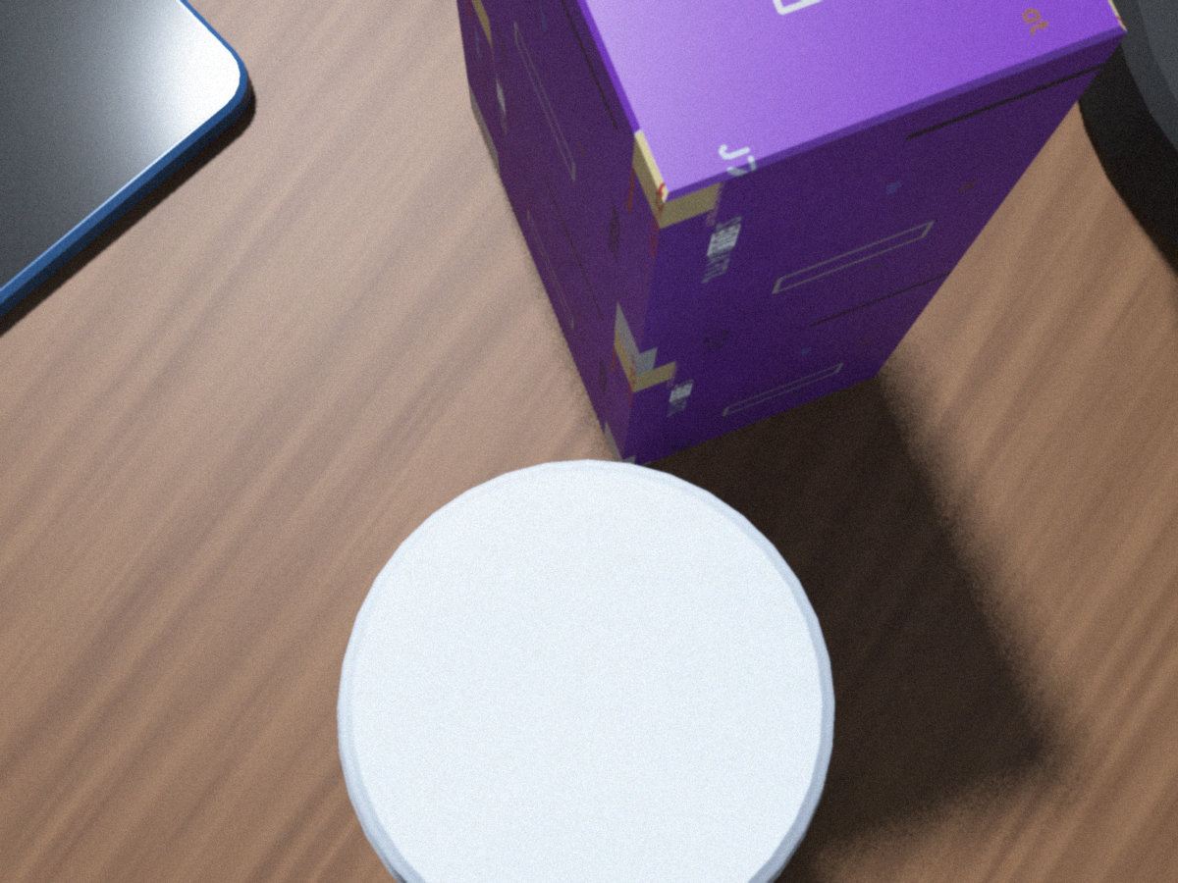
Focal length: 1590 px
Input: Would you say the jar @ (586, 689) lies more than 0.09 m from where the camera is? True or false?
Output: True.
Input: What depth would a depth sensor at the camera report for the box @ (759, 180)? No need to be exact. Tell me briefly.
Output: Depth: 0.19 m.
Input: Based on this photo, what's the distance between the jar @ (586, 689) and the box @ (759, 180)? No need to be exact. Tell me briefly.
Output: Just about 0.07 m.
